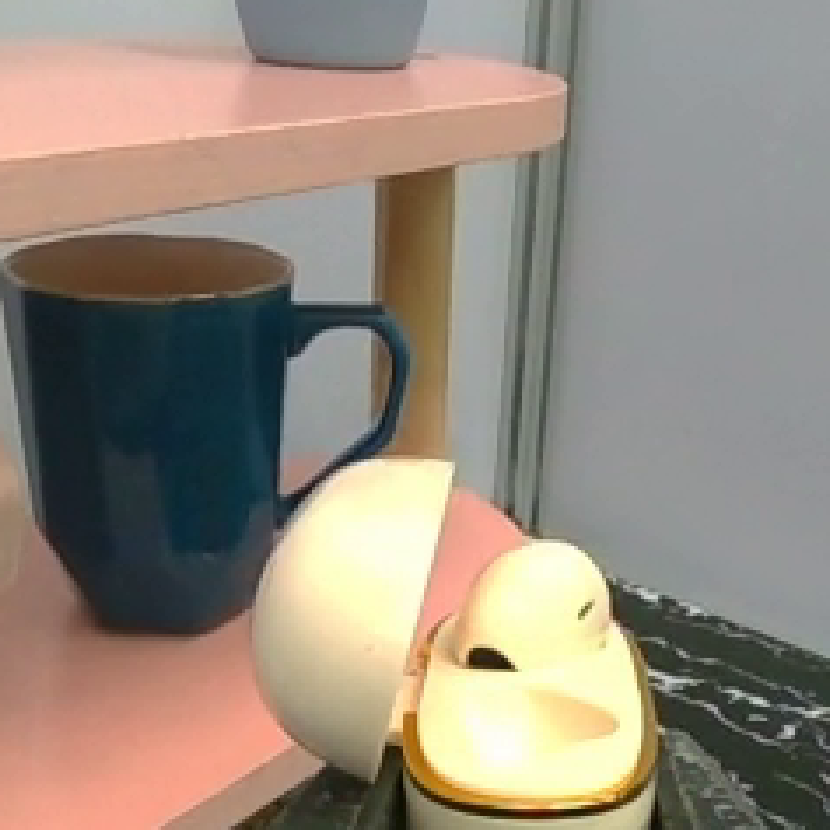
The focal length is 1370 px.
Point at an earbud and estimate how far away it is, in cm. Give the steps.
Pixel: (541, 604)
Edge pixels: (464, 605), (607, 605)
Span in pixels = 607 - 464 = 143 px
Actual span ≈ 1.3 cm
Depth = focal length · actual span / span in pixels = 1370 · 1.3 / 143 = 12.5 cm
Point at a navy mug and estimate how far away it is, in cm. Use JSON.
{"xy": [152, 341], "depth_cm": 38.1}
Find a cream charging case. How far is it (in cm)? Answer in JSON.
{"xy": [530, 768], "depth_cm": 11.3}
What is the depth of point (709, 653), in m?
0.864
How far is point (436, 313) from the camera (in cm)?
51.3
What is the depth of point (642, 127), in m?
0.910
